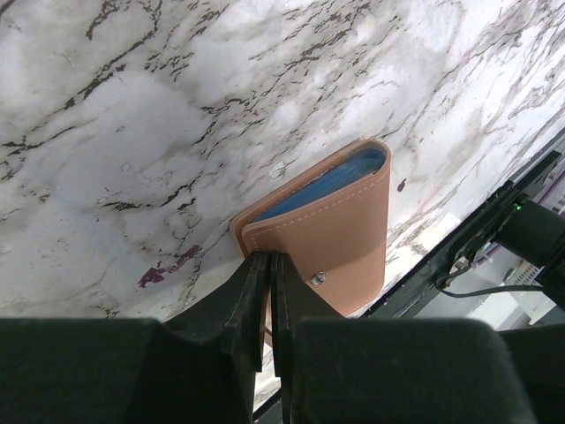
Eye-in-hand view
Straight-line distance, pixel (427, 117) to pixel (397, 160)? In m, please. 0.027 meters
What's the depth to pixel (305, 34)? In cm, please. 10.8 centimeters
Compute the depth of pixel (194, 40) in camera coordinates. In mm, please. 89 millimeters
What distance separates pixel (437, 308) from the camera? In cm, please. 51.4 centimeters
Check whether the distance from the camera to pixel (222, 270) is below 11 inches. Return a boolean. true
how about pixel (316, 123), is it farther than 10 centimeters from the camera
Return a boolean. true
